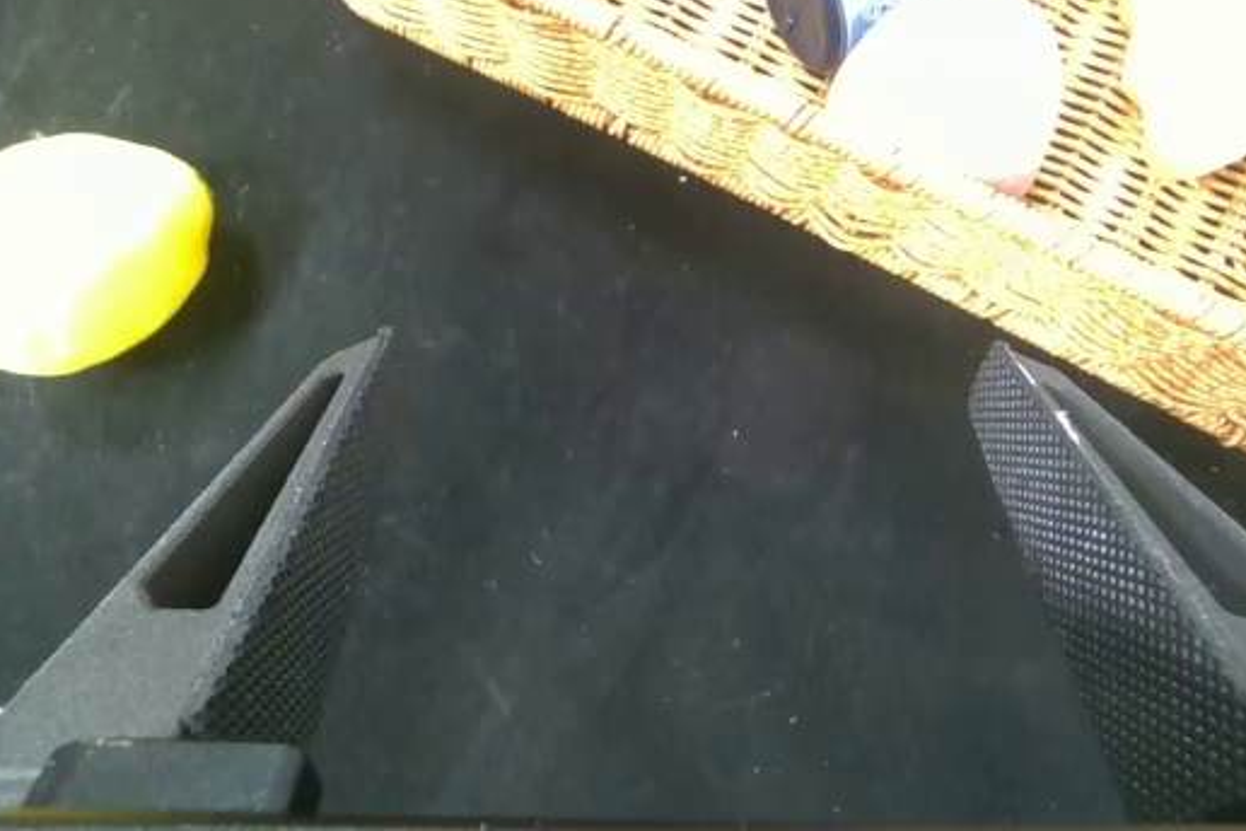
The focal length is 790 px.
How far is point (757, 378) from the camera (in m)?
0.26
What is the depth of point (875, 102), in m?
0.23
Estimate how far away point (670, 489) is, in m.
0.26
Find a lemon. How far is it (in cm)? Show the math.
Location: (59, 237)
Edge pixels: (42, 375), (69, 135)
Size in the image = sqrt((69 - 42)^2 + (375 - 135)^2) = 242 px
Real size ≈ 7.5 cm
Distance from the camera = focal length * real size / size in the image = 790 * 7.5 / 242 = 24.5 cm
